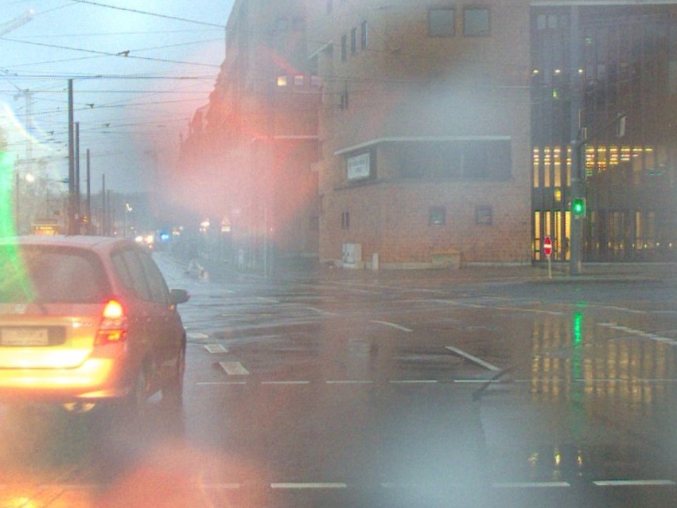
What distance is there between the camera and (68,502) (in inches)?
366

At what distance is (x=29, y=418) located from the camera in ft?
30.9

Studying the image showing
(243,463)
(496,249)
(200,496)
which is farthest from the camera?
(496,249)

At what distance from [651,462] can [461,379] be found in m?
5.19

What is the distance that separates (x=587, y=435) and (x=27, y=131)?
4812 millimetres

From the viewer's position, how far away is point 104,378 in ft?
31.0

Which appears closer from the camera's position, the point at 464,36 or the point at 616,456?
the point at 616,456

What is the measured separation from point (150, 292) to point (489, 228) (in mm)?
57486

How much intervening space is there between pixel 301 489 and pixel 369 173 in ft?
207

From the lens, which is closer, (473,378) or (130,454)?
(130,454)

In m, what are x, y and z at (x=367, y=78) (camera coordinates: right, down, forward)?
(1.61, -9.12, 70.08)

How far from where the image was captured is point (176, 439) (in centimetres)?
952

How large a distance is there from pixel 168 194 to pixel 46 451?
1.98 meters

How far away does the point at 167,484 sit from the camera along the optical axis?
26.8ft

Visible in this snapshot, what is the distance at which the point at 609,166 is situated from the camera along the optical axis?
64.3 metres

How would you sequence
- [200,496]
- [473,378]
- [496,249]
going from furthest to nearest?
[496,249], [473,378], [200,496]

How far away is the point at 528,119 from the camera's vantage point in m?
66.0

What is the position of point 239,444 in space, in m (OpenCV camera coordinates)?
(-0.73, 1.34, 9.56)

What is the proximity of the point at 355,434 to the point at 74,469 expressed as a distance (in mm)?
2069

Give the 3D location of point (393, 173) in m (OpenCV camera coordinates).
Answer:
(2.91, -4.10, 68.21)

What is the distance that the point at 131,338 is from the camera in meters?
9.54

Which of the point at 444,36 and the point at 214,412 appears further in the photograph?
the point at 444,36

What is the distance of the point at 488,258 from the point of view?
6632cm
